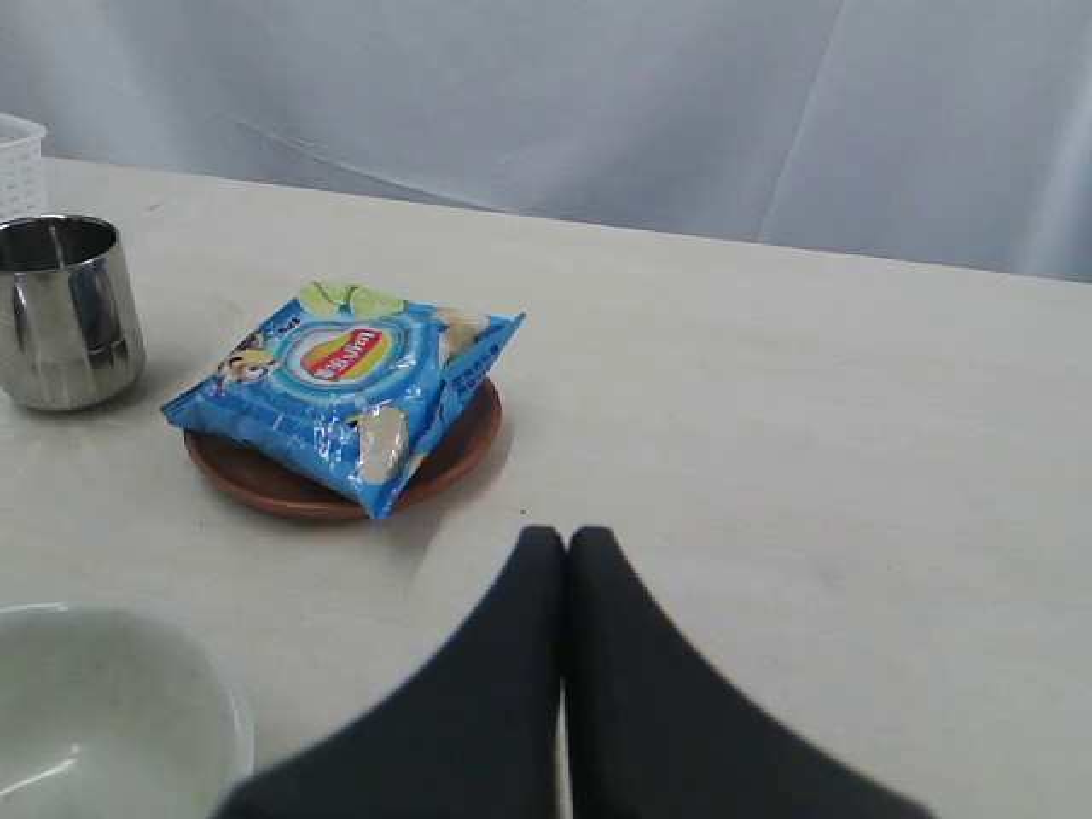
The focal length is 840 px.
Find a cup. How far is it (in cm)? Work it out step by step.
Location: (65, 311)
Opposite edges: (73, 215), (73, 410)
Apparent size = 410 − 215 = 195 px
Real size ≈ 10.4 cm
Depth = focal length × real size ÷ apparent size = 840 × 10.4 ÷ 195 = 44.8 cm
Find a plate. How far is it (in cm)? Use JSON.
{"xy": [256, 480], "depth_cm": 39.1}
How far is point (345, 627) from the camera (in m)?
0.338
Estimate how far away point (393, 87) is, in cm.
88.0
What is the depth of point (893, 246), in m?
0.896
